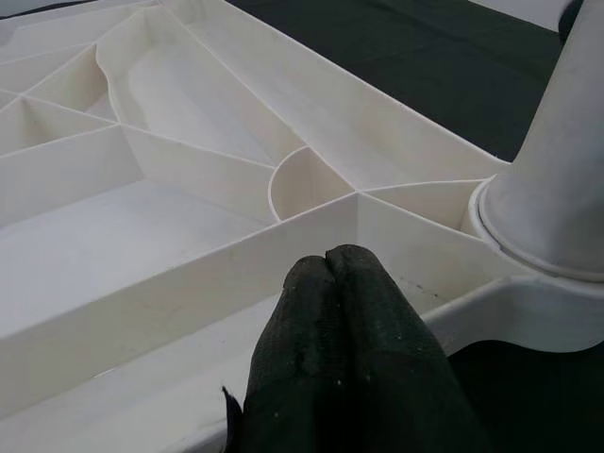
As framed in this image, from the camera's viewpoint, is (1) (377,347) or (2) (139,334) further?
(2) (139,334)

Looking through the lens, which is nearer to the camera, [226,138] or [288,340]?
[288,340]

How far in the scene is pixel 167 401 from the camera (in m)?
0.132

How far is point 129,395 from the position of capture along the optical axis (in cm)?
13.5

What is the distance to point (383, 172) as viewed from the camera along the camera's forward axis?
0.697 ft

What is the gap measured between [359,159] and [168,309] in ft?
0.449

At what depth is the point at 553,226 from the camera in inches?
4.38

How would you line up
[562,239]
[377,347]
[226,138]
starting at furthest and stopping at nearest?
[226,138], [562,239], [377,347]

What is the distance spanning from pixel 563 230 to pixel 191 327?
12.9cm

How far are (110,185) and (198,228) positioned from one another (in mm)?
69

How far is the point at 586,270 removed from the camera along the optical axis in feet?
0.363

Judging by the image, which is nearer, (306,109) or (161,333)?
(161,333)

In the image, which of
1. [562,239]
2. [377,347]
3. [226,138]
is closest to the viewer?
[377,347]

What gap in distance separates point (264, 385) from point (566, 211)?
3.86 inches

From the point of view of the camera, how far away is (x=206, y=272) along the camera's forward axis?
0.137m

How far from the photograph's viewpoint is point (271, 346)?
0.212 feet

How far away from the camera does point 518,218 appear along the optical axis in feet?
0.390

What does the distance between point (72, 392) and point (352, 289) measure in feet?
0.407

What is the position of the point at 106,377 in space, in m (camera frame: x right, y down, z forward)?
(-0.073, 0.056, 0.141)

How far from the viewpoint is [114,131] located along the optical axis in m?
0.203

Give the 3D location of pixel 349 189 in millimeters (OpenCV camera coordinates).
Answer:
(18, -15, 157)

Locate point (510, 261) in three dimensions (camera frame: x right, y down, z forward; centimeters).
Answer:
(6.3, 1.1, 11.8)

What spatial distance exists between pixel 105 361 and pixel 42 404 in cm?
2.5
